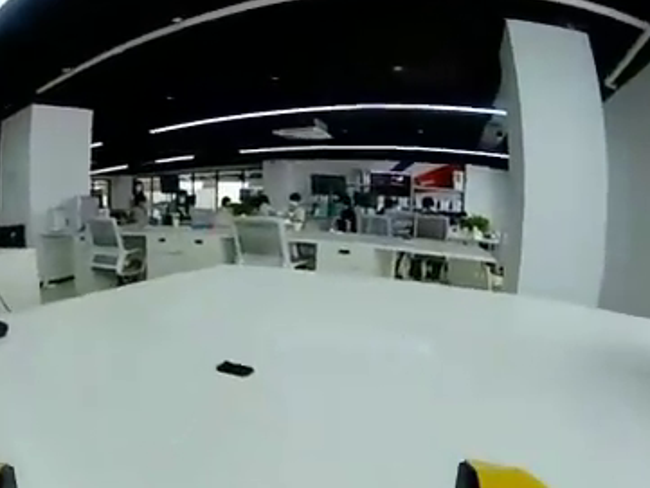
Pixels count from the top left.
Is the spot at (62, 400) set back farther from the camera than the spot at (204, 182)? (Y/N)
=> N.
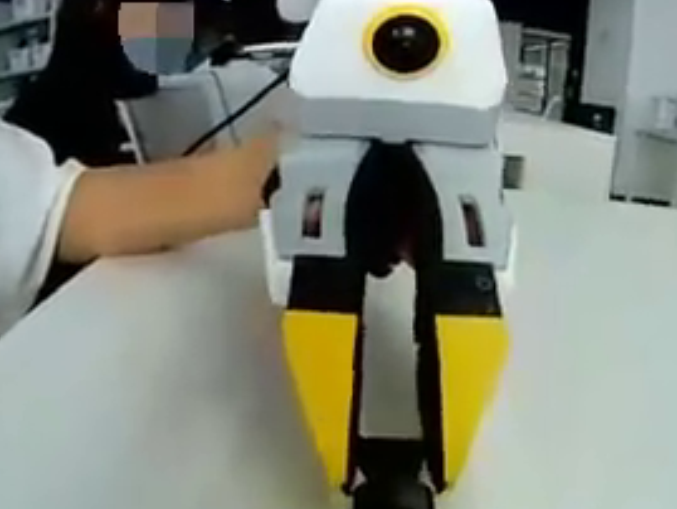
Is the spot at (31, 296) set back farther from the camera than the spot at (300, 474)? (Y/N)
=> Y.
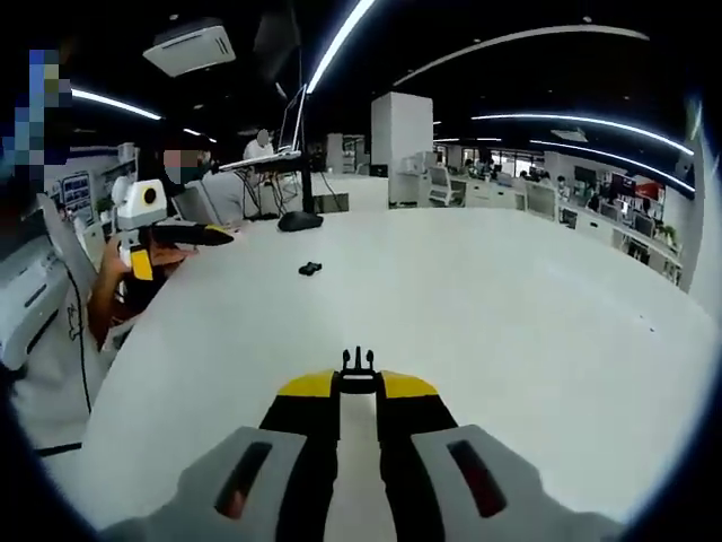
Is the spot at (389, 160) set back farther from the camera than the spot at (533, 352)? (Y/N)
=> Y.
